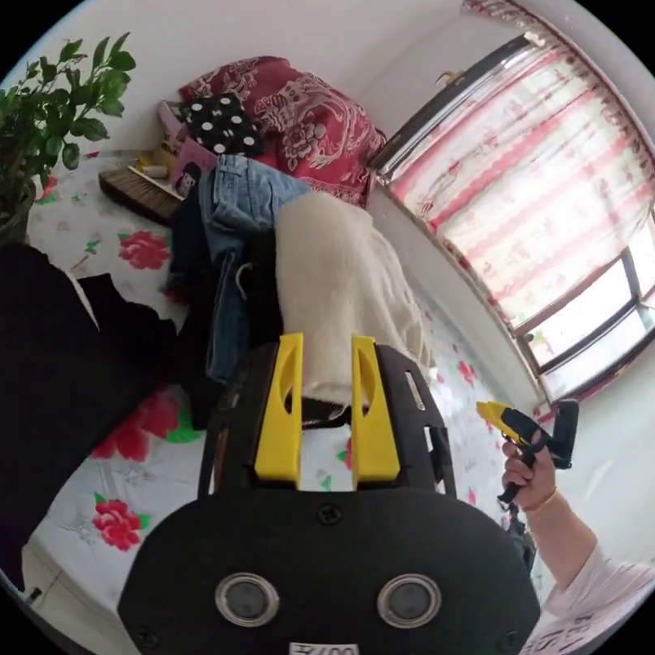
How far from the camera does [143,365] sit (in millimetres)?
313

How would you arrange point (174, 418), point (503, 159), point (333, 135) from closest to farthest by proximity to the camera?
point (174, 418), point (333, 135), point (503, 159)

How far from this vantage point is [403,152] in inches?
43.27

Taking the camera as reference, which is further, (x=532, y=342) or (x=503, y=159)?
(x=532, y=342)

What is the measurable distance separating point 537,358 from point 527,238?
51.26 inches

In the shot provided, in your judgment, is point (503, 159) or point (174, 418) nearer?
point (174, 418)

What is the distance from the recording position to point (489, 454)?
1.032 m

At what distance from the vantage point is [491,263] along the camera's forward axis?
4.958 ft

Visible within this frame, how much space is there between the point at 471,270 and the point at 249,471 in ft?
6.586

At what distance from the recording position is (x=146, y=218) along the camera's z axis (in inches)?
19.71

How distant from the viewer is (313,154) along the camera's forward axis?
74.6cm

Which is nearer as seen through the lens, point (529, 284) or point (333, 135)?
point (333, 135)

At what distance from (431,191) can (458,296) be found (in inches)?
31.86

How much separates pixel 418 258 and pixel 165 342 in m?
1.664

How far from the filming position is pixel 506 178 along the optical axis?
3.601ft

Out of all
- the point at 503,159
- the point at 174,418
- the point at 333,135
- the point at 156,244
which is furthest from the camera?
the point at 503,159

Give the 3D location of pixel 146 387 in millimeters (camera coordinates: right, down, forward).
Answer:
(-316, 102, 317)

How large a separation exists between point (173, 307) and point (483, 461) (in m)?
1.498

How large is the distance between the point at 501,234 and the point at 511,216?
162 millimetres

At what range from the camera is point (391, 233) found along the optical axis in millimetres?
1583

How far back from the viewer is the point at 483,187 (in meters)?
1.207

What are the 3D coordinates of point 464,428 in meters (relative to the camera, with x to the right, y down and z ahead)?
(0.705, 0.516, 0.983)

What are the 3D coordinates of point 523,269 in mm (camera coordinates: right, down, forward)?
(1562, -480, 1399)
